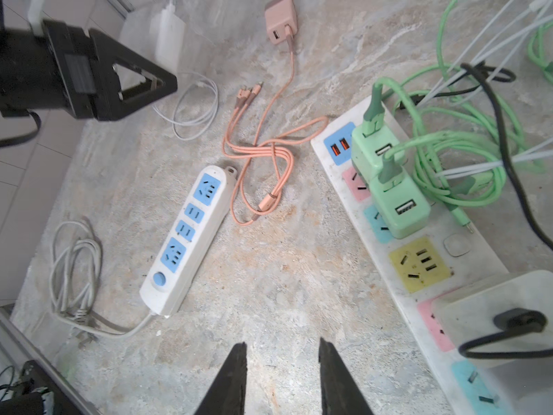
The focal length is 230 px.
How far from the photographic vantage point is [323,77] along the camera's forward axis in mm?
313

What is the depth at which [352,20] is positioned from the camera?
0.316 meters

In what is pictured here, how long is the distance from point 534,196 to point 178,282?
0.365 meters

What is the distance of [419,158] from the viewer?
0.626 feet

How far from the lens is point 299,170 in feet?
0.952

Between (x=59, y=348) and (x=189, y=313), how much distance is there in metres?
0.294

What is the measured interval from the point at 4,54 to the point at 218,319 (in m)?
0.287

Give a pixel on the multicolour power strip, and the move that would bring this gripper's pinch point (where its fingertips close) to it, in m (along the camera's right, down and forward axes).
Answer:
(411,258), offset (0.110, -0.016, 0.096)

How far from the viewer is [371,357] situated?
204 mm

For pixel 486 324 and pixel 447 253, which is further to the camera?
pixel 447 253

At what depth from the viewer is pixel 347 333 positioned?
8.58 inches

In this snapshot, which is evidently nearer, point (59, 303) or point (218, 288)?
point (218, 288)

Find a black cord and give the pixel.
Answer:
(512,315)

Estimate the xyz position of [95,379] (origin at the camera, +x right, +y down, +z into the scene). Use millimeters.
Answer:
(-273, 243, 342)

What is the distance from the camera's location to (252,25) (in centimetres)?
40.0

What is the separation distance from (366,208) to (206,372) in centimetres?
25.4

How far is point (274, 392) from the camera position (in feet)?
0.756

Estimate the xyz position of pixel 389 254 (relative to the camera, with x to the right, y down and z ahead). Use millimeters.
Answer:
(97, 39, 194)
